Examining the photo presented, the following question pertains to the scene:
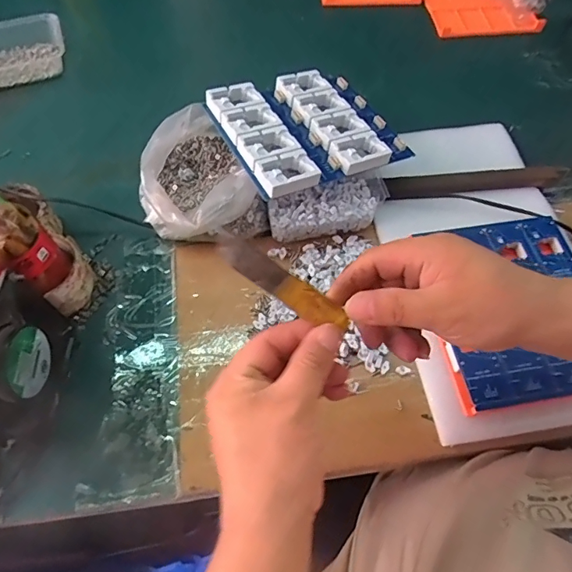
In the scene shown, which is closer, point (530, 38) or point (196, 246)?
point (196, 246)

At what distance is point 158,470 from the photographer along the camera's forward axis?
0.397 metres

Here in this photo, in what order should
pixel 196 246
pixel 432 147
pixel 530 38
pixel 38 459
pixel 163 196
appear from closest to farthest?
pixel 38 459 < pixel 163 196 < pixel 196 246 < pixel 432 147 < pixel 530 38

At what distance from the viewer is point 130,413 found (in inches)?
16.63

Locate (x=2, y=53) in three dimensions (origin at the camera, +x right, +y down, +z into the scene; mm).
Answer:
(-419, -343, 658)

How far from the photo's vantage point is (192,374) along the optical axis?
0.439 metres

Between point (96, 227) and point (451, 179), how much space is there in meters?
0.417

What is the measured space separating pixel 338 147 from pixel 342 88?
0.134 meters

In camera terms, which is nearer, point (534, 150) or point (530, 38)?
point (534, 150)

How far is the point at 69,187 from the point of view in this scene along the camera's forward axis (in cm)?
57.5

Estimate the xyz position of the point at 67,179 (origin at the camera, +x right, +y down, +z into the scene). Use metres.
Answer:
(-0.286, -0.139, 0.584)

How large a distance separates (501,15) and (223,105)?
1.688ft

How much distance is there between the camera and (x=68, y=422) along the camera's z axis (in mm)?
413

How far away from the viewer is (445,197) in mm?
516

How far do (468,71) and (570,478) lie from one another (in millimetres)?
595

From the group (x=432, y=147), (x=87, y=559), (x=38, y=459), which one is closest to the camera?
(x=38, y=459)

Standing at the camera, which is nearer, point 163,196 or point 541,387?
point 541,387

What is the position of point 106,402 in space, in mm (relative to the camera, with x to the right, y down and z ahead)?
(-172, 111, 427)

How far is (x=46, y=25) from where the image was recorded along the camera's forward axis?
2.149 feet

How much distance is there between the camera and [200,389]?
43.1cm

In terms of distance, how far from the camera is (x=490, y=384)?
0.404 meters

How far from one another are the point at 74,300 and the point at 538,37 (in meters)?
0.771

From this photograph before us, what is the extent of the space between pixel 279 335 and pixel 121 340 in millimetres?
241
